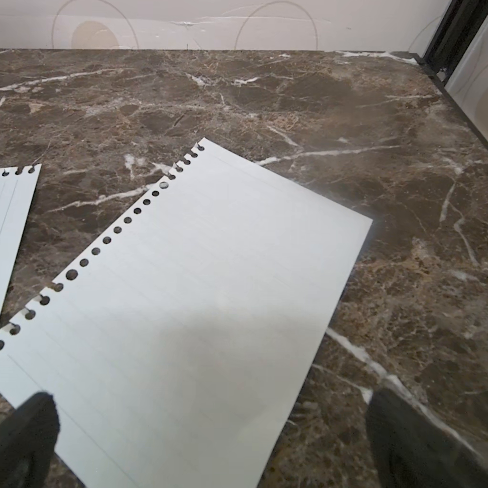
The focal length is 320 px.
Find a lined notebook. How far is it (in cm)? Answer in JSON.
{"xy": [167, 340], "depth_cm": 17.1}
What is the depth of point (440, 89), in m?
0.326
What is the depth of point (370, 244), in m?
0.209
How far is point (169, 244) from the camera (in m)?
0.205
